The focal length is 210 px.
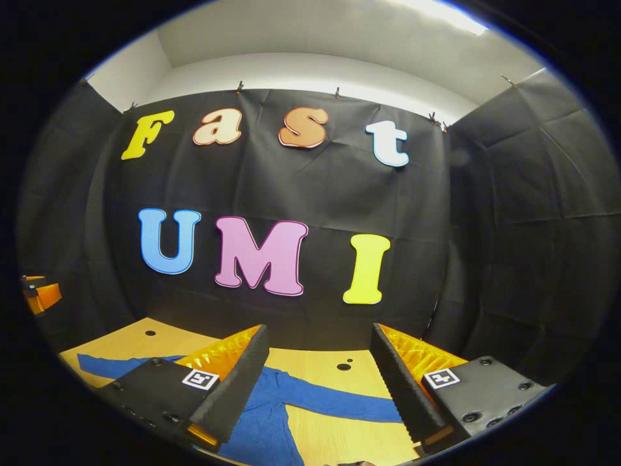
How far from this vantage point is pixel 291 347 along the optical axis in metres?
0.778

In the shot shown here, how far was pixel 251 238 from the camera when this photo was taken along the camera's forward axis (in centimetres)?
75.6

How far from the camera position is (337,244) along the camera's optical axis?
2.546 feet

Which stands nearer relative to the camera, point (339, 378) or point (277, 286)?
point (339, 378)

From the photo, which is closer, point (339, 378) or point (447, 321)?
point (339, 378)

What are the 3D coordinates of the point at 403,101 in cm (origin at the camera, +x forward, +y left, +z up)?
(84.0, -49.6, 82.4)

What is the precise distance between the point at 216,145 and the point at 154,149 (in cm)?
37.8

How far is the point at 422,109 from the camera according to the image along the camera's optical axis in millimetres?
844

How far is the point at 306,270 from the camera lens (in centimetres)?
76.9

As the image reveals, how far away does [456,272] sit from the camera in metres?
0.747

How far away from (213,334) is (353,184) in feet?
3.157

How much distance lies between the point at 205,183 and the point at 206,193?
0.157ft

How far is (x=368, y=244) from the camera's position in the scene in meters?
0.784

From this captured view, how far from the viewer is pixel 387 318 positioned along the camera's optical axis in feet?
2.589

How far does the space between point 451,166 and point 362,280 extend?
788mm

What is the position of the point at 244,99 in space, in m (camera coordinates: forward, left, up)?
(0.752, 0.320, 0.716)

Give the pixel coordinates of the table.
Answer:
[350,433]
